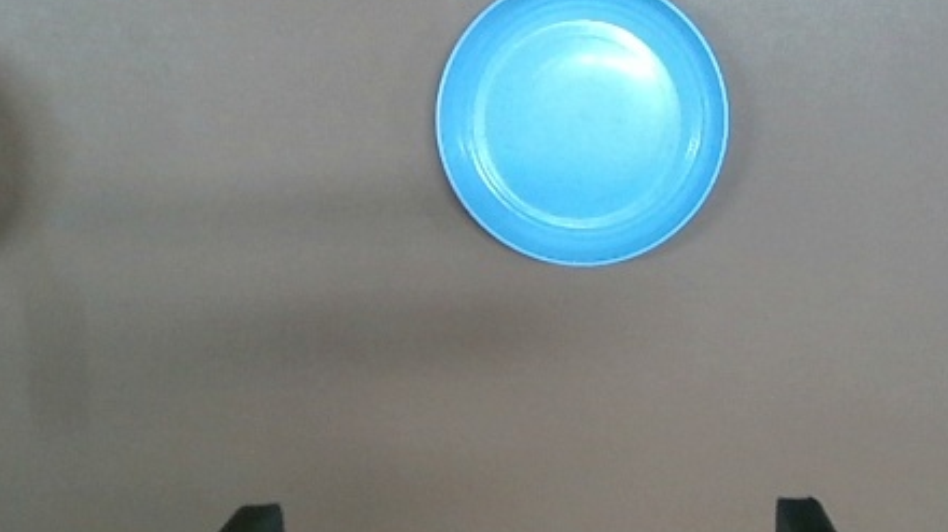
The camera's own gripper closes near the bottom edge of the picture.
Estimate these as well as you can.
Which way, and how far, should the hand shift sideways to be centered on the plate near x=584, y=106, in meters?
0.013 meters right
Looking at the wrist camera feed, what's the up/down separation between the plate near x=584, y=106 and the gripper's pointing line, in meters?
0.084 meters up
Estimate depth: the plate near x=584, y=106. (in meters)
About 0.569 meters
